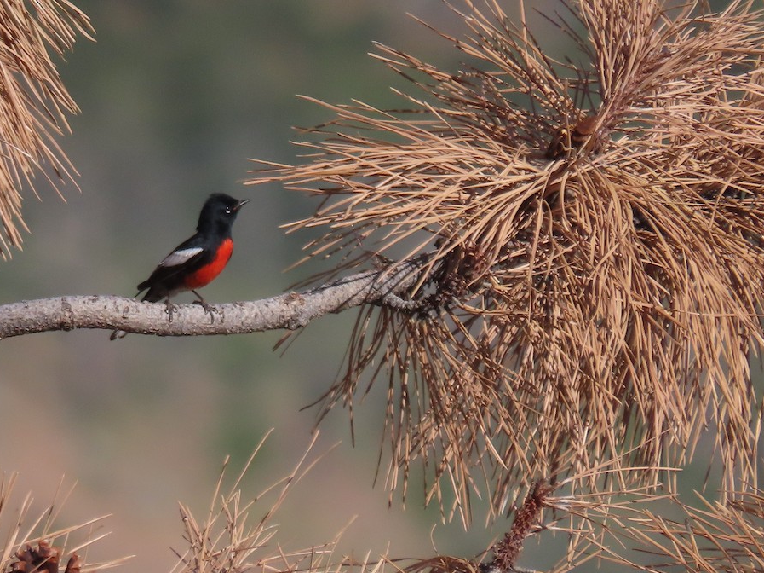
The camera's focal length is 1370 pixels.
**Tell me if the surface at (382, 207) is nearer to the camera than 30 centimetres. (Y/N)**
N

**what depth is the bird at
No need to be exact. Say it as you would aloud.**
ninety centimetres

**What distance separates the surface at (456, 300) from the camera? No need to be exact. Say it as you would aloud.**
fifty-nine centimetres

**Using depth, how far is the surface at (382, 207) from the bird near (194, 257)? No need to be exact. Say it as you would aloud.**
thirty-seven centimetres

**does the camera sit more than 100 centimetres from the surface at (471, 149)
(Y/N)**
N

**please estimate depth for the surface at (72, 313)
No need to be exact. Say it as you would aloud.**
fifty-two centimetres

